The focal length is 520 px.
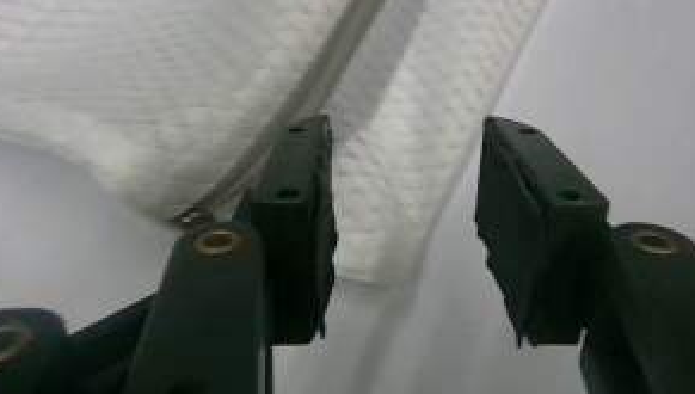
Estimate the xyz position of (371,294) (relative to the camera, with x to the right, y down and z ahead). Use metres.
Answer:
(0.007, 0.027, 0.144)

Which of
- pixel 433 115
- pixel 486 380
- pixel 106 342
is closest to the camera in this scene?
pixel 106 342

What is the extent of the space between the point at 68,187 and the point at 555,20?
0.169 metres

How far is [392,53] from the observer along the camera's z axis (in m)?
0.169

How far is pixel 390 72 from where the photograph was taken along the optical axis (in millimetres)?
167

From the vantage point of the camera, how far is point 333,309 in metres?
0.142

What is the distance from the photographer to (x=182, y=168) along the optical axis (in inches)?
5.74

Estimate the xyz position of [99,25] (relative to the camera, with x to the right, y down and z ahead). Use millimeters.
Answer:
(-81, -57, 172)

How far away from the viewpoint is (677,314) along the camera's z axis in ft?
0.196

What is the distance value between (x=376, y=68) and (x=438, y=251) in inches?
2.48

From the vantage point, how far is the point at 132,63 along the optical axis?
165mm

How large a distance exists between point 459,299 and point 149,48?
0.405 feet

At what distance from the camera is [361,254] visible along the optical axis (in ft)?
0.481

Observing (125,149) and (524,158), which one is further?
(125,149)

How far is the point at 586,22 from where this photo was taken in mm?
180

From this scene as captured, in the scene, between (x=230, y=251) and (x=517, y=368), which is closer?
(x=230, y=251)

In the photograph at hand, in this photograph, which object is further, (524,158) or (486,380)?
(486,380)

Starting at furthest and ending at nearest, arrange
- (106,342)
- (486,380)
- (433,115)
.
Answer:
1. (433,115)
2. (486,380)
3. (106,342)

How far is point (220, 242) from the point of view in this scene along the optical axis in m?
0.081

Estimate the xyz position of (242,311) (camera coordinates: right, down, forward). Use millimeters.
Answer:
(-13, 14, 65)

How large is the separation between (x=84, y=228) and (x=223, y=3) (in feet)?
0.267

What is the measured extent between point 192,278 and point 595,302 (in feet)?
0.192

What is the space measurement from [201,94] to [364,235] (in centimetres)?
6.3
